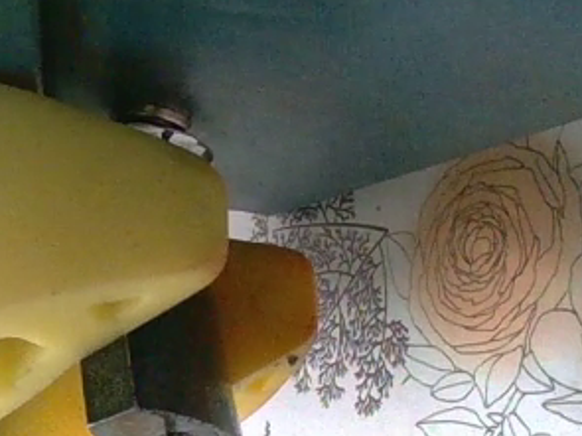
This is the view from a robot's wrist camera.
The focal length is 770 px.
Nearer to camera: pixel (328, 54), or pixel (352, 338)? -> pixel (328, 54)
I need to know which of pixel (340, 273) and pixel (225, 283) is farther from the camera. -> pixel (340, 273)
How far back from the lens is pixel (312, 214)? A rough figure will do. -> 199 millimetres
So how far is pixel (352, 338) from pixel (225, 283)? A rough figure will do. -> 70 millimetres
Estimate the real-world distance between pixel (328, 54) and pixel (340, 273). A rough figure will do. -> 109 millimetres
Looking at this photo, what's the depth of pixel (255, 10)? A rough figure will do. -> 70 millimetres
Give me the depth of pixel (194, 160). A rough figure will do. -> 92 millimetres
If you stretched a string from pixel (194, 160) straight to pixel (312, 214), how long would it be? A rough figure will do. -> 108 millimetres
